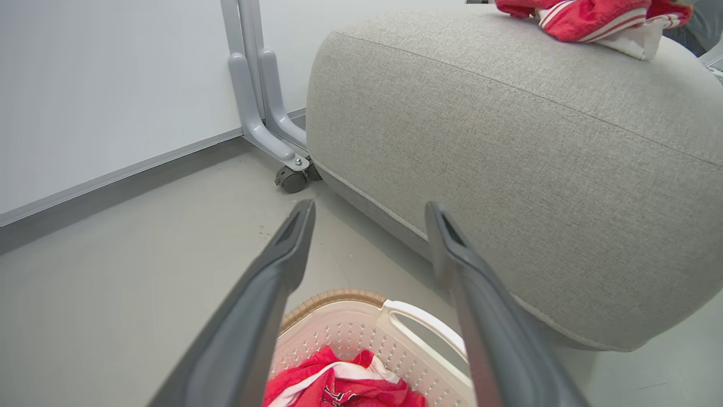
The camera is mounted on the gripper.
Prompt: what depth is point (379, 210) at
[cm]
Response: roughly 42.9 cm

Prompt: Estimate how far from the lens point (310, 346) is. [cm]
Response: roughly 28.6 cm

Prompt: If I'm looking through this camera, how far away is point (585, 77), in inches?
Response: roughly 10.0 in

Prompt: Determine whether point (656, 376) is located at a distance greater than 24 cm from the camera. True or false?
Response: true

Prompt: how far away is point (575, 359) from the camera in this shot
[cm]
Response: roughly 39.2 cm

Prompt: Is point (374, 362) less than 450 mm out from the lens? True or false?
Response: true

